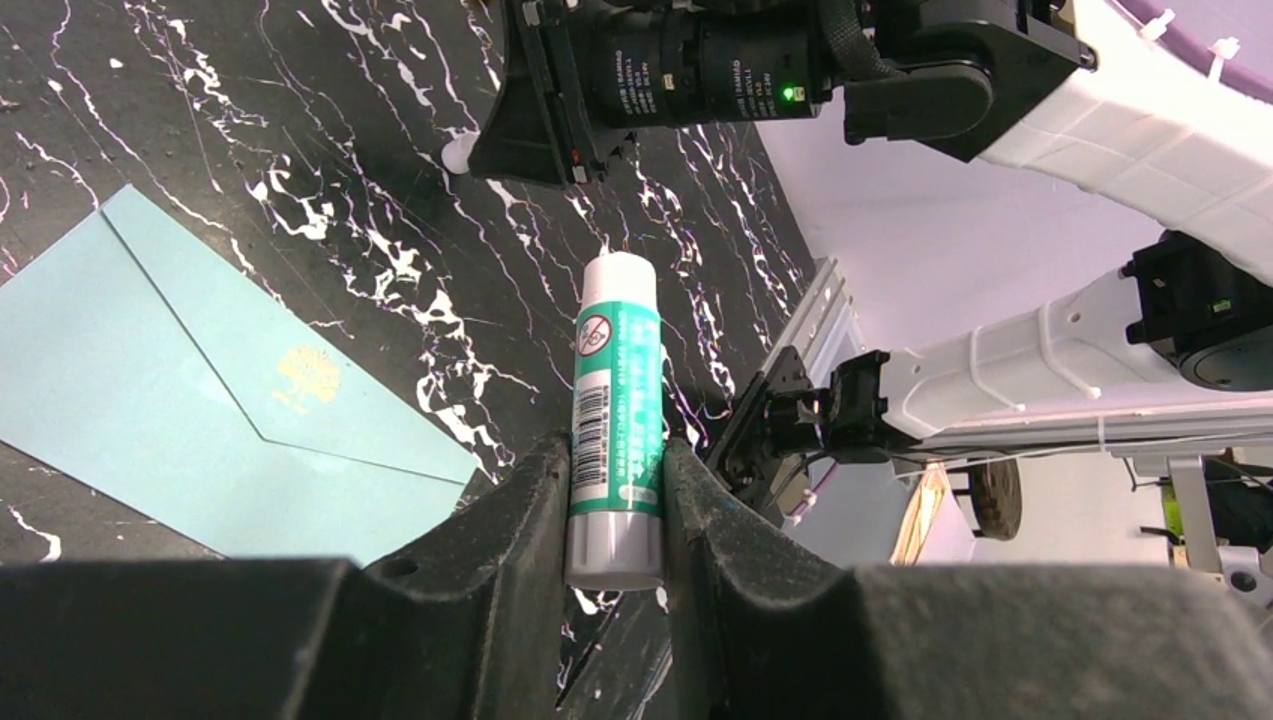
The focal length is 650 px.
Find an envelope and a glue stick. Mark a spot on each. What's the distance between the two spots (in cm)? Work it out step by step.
Envelope: at (183, 398), depth: about 28.2 cm
Glue stick: at (616, 473), depth: about 12.5 cm
Offset across the image: about 19.2 cm
Depth offset = 28.2 - 12.5 = 15.7 cm
Total distance = sqrt(offset across the image^2 + depth offset^2) = sqrt(19.2^2 + 15.7^2) = 24.8 cm
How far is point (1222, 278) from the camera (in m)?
0.341
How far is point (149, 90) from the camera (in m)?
0.292
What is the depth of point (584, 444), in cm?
13.1
